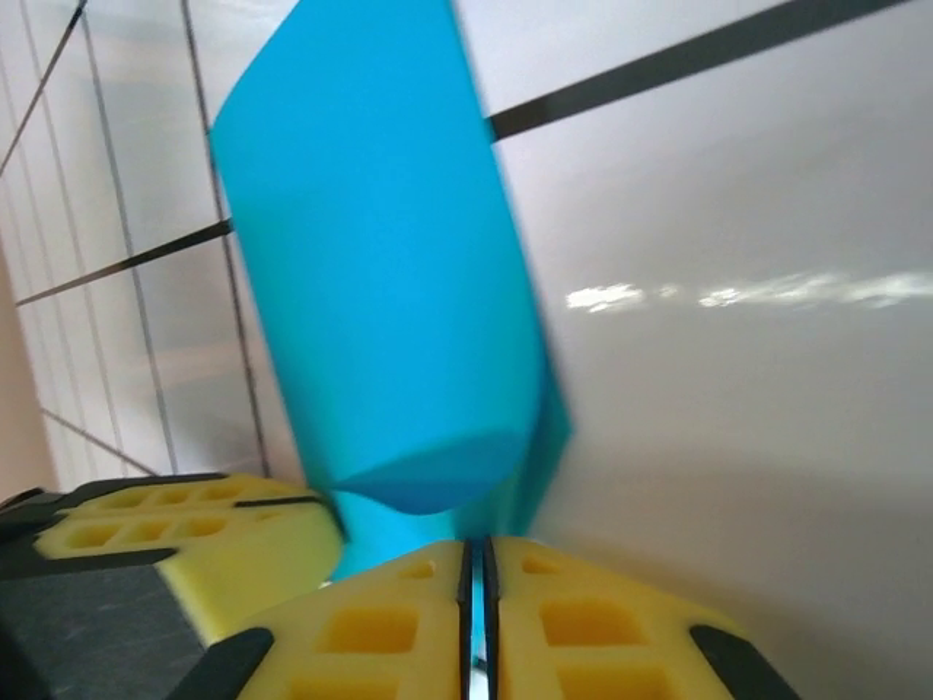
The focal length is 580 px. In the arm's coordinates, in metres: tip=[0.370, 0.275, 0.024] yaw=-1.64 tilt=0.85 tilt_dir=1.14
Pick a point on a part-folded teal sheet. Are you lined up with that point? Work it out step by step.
Part-folded teal sheet: at (354, 156)
Spot straight below the gripper: (523, 544)
Error right in the picture ≈ -0.041 m
Error up in the picture ≈ 0.069 m
Picture right, in the arm's axes = (cos(yaw), sin(yaw)) = (cos(-1.64), sin(-1.64)) = (-0.069, -0.998)
Picture up, in the arm's axes = (-sin(yaw), cos(yaw)) = (0.998, -0.069)
Move = error right · picture right + error up · picture up = -0.041 · (-0.069, -0.998) + 0.069 · (0.998, -0.069) = (0.072, 0.036) m
Goal = tip + move = (0.370, 0.275) + (0.072, 0.036) = (0.442, 0.311) m
Length of the move = √(0.072² + 0.036²) = 0.080 m
Lined up (within 0.02 m)? 0.080 ≥ 0.02, so no
